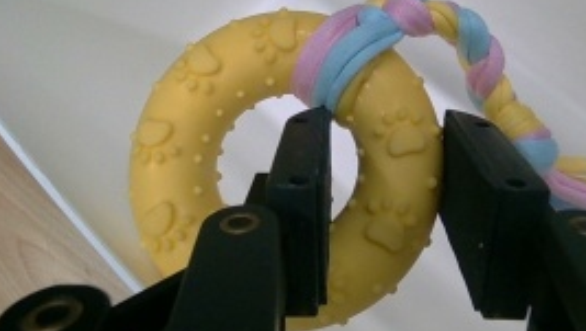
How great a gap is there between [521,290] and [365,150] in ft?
0.129

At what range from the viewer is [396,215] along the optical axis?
0.093m

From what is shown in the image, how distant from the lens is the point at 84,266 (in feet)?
0.867

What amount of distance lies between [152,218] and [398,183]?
5.0cm

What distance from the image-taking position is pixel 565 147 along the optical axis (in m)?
0.228

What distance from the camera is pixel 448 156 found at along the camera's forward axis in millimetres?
92

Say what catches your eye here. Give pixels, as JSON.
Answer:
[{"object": "ring", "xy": [181, 167]}]

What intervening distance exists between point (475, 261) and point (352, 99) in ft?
0.132

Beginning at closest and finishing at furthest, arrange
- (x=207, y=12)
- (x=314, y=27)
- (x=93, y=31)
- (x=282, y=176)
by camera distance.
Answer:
(x=282, y=176)
(x=314, y=27)
(x=93, y=31)
(x=207, y=12)

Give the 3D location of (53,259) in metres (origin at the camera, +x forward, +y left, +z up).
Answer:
(0.268, 0.123, -0.049)

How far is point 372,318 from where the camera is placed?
0.230m

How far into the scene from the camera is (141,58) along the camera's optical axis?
0.790 ft

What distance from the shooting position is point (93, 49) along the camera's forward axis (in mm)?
211

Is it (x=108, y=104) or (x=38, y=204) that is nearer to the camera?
(x=108, y=104)

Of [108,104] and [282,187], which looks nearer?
[282,187]

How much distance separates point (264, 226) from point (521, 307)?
0.146 ft

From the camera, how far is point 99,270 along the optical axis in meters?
0.263

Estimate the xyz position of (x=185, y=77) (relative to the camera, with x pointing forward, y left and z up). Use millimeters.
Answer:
(102, 22, 19)
